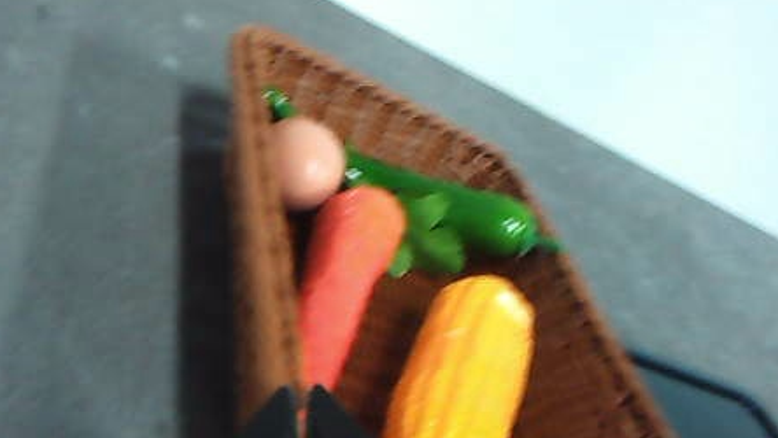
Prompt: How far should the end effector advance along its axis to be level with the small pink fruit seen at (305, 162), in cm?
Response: 25.1 centimeters

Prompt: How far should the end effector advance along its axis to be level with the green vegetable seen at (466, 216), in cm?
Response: 28.4 centimeters

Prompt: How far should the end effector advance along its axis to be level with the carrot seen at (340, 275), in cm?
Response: 18.6 centimeters

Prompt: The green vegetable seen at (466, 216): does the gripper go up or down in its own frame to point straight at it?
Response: Down

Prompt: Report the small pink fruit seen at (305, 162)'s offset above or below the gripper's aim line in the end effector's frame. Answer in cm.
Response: Down by 3.5 centimeters

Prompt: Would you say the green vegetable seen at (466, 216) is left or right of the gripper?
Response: Right

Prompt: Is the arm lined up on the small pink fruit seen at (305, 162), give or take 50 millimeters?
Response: Yes

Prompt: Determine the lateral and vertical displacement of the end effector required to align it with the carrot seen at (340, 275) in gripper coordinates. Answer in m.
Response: Right by 0.014 meters, down by 0.064 meters

